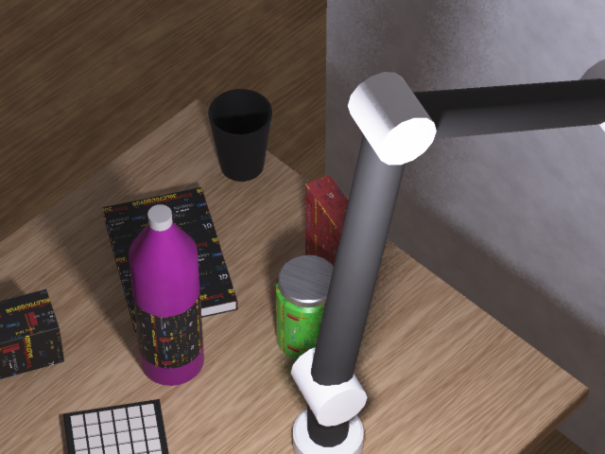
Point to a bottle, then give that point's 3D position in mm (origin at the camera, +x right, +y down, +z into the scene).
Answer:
(166, 300), at (-174, 94, 2703)

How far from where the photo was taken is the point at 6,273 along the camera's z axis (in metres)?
2.97

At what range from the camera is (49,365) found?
9.414 ft

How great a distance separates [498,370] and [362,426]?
0.22m

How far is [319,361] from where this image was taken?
2622 mm

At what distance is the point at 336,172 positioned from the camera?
142.75 inches

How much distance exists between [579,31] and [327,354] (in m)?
0.63

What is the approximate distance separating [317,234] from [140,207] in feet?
0.94

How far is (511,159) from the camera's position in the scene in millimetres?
3211

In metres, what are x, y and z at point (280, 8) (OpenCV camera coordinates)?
(-0.045, -0.438, 4.227)

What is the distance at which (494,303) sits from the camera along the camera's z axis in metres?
3.49

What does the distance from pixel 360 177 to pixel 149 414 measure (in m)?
0.58

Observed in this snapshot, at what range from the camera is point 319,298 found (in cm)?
277.2

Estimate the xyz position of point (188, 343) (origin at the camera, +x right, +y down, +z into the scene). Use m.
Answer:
(-0.151, 0.155, 2.792)

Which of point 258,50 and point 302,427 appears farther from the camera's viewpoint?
point 258,50

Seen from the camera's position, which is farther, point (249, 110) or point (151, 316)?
point (249, 110)

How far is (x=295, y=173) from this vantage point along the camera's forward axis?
3.09 meters

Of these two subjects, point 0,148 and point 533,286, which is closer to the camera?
point 533,286
